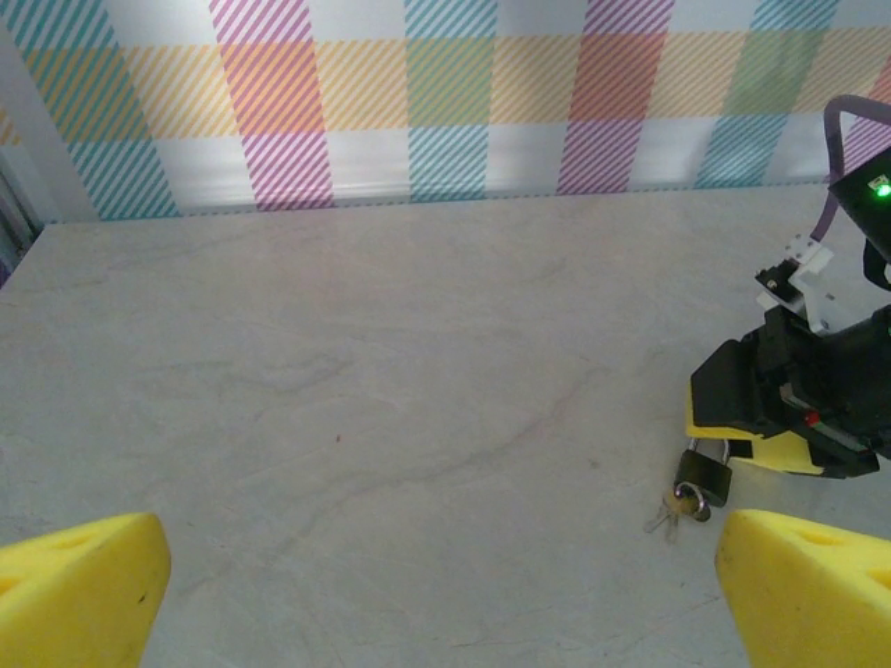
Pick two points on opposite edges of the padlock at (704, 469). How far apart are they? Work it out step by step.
True size ≈ 3.3 cm
Endpoints: (680, 463), (731, 476)
Size in the image = √((731 - 680)² + (476 - 463)²) = 53 px
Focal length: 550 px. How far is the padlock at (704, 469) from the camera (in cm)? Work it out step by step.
Distance from the camera = focal length × true size / size in the image = 550 × 3.3 / 53 = 34.2 cm
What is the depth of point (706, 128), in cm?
62.0
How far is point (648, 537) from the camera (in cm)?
33.9
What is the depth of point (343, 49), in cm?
52.0
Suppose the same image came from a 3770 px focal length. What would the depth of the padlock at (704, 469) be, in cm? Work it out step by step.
Distance from the camera = focal length × true size / size in the image = 3770 × 3.3 / 53 = 234.7 cm
